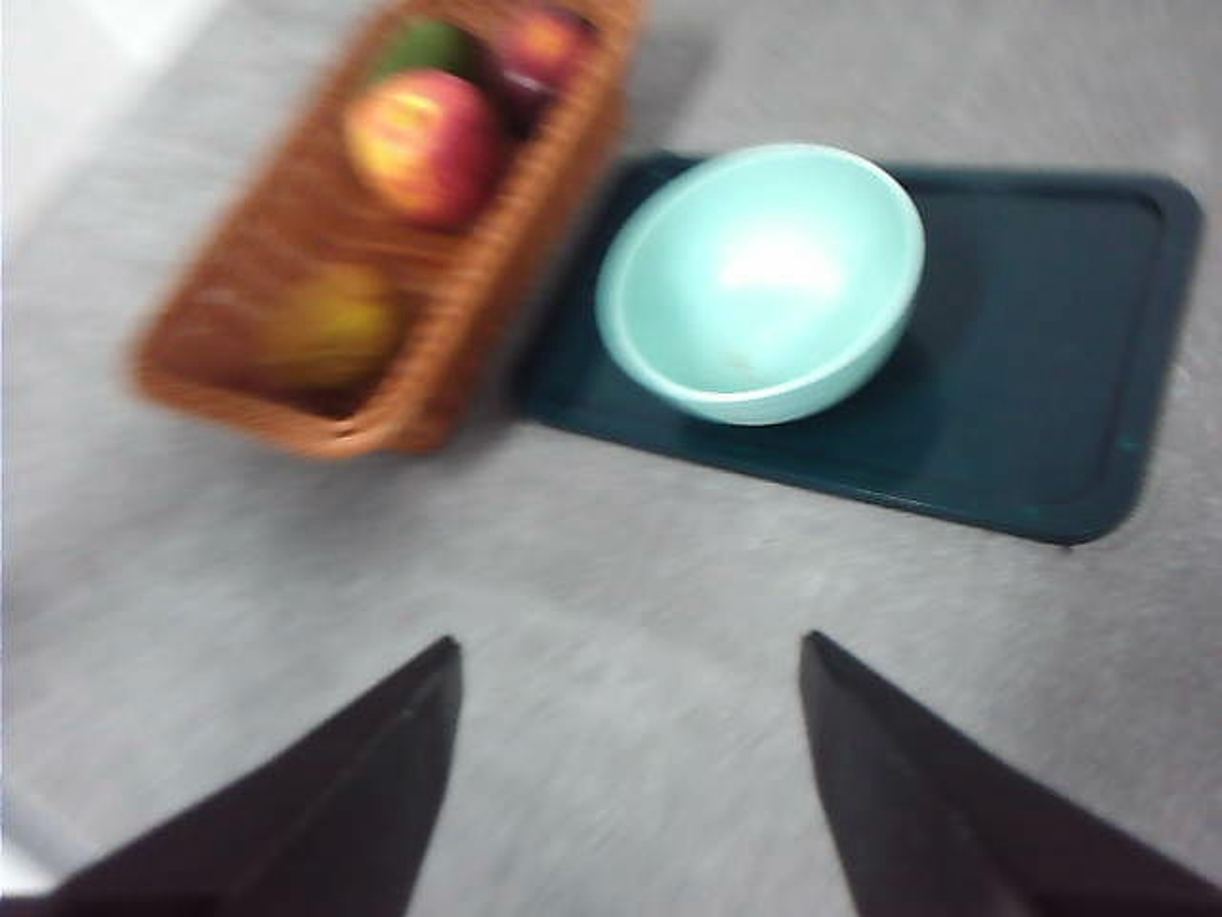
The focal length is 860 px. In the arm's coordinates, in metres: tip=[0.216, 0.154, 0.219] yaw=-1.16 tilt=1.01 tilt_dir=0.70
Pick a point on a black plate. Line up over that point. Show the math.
Black plate: at (1007, 415)
Going straight down, the gripper lands at: (877, 862)
Error right in the image: about 0.072 m
Error up in the image: about 0.150 m
Image right, in the arm's axes = (cos(yaw), sin(yaw)) = (cos(-1.16), sin(-1.16)) = (0.399, -0.917)
Image up, in the arm's axes = (-sin(yaw), cos(yaw)) = (0.917, 0.399)
Move = error right * image right + error up * image up = 0.072 * (0.399, -0.917) + 0.150 * (0.917, 0.399) = (0.166, -0.006) m
Goal = tip + move = (0.216, 0.154) + (0.166, -0.006) = (0.382, 0.148) m
Distance to move = sqrt(0.166^2 + (-0.006)^2) = 0.166 m
Lined up before moving (within 0.02 m)? 0.166 >= 0.02, so no
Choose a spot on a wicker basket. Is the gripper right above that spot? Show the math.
Wicker basket: at (302, 214)
Going straight down, the gripper lands at: (877, 862)
Error right in the image: about -0.261 m
Error up in the image: about 0.342 m
Image right, in the arm's axes = (cos(yaw), sin(yaw)) = (cos(-1.16), sin(-1.16)) = (0.399, -0.917)
Image up, in the arm's axes = (-sin(yaw), cos(yaw)) = (0.917, 0.399)
Move = error right * image right + error up * image up = -0.261 * (0.399, -0.917) + 0.342 * (0.917, 0.399) = (0.209, 0.376) m
Goal = tip + move = (0.216, 0.154) + (0.209, 0.376) = (0.425, 0.530) m
Distance to move = sqrt(0.209^2 + 0.376^2) = 0.430 m
Lined up (within 0.02 m)? 0.430 >= 0.02, so no
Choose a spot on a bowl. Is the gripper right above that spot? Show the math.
Bowl: at (757, 285)
Going straight down, the gripper lands at: (877, 862)
Error right in the image: about -0.015 m
Error up in the image: about 0.237 m
Image right, in the arm's axes = (cos(yaw), sin(yaw)) = (cos(-1.16), sin(-1.16)) = (0.399, -0.917)
Image up, in the arm's axes = (-sin(yaw), cos(yaw)) = (0.917, 0.399)
Move = error right * image right + error up * image up = -0.015 * (0.399, -0.917) + 0.237 * (0.917, 0.399) = (0.211, 0.108) m
Goal = tip + move = (0.216, 0.154) + (0.211, 0.108) = (0.427, 0.262) m
Distance to move = sqrt(0.211^2 + 0.108^2) = 0.237 m
Lined up (within 0.02 m)? 0.237 >= 0.02, so no
